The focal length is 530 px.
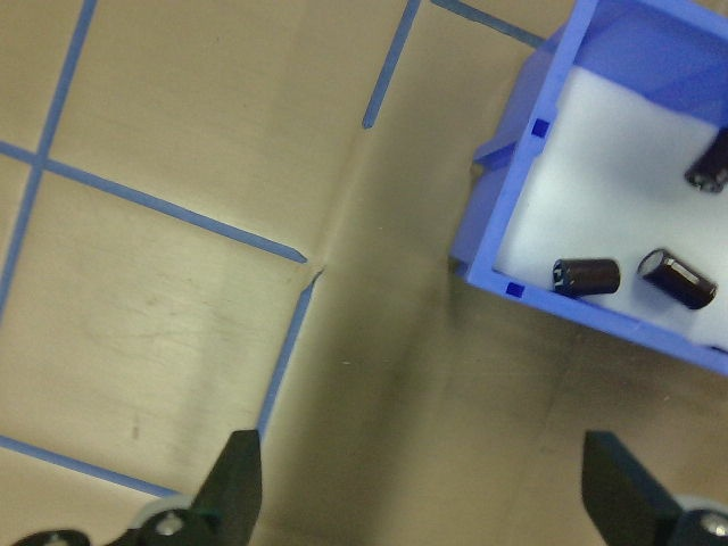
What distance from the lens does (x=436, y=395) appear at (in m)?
0.461

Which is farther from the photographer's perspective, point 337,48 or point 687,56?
point 337,48

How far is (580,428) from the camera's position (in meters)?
0.468

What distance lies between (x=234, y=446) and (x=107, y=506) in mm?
421

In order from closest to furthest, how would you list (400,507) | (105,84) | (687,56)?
(687,56) → (105,84) → (400,507)

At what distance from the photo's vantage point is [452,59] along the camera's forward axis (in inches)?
17.04

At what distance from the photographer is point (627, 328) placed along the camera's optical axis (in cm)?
33.4

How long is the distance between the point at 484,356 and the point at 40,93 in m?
0.427

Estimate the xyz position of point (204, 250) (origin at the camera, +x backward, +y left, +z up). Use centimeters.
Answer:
(-44.2, 13.8, 1.9)

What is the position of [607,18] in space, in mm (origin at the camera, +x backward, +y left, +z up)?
(-350, -159, 170)

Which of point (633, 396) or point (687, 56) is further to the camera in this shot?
point (633, 396)

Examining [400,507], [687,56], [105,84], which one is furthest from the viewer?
[400,507]

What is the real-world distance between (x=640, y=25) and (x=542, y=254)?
0.179m

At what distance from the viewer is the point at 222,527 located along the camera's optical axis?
0.108m

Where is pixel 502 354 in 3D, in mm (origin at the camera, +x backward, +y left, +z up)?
(-459, -116, -71)

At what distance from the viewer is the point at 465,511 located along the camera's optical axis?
47.3 centimetres

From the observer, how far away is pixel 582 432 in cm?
46.8

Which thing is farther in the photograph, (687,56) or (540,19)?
(540,19)

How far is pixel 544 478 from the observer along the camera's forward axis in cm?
47.2

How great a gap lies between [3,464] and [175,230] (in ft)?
0.843

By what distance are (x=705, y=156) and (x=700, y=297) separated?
11.5cm

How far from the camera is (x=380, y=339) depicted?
0.455 metres

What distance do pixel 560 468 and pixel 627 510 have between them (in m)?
0.395
